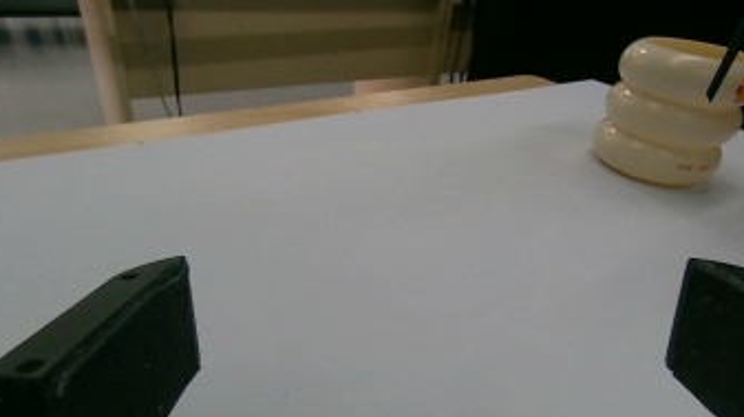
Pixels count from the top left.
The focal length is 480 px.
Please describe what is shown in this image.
Two dark gripper fingers extend over a pale tabletop with a wooden edge, and a cream-coloured object made of stacked rounded rings stands at the upper right.
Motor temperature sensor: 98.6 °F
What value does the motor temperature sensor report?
98.6 °F
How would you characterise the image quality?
Somewhat soft and grainy
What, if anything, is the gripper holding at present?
The gripper is not holding anything.
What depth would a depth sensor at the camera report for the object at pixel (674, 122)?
about 36.4 cm
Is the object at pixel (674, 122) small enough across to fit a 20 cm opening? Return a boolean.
true
